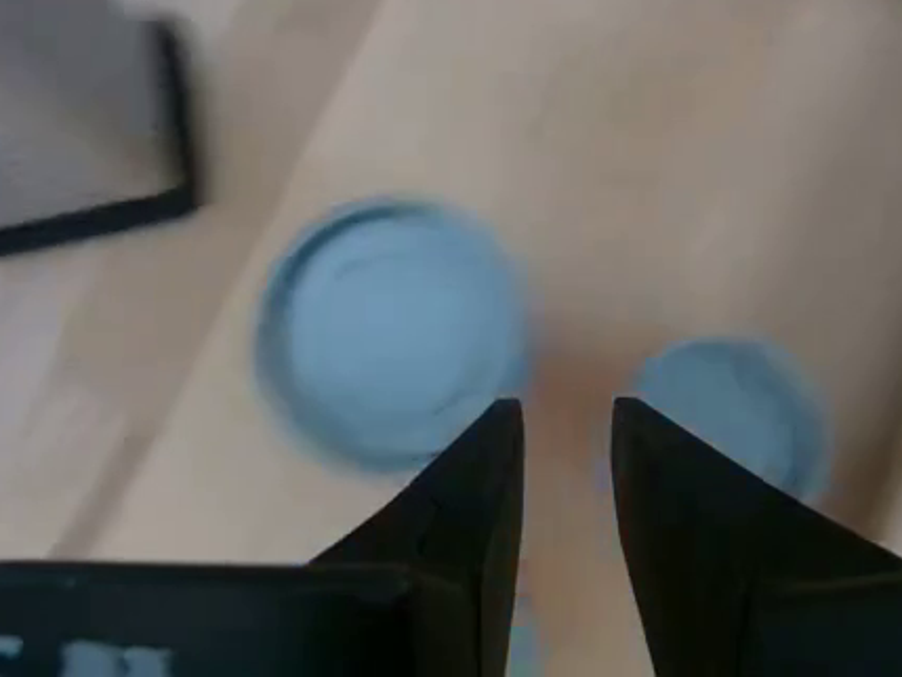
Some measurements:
* **end effector lateral offset to the grater @ x=5, y=112:** left by 13.7 cm
* **viewer distance to the grater @ x=5, y=112:** 17.2 cm
* **EE-frame vertical error the grater @ x=5, y=112:** up by 4.3 cm
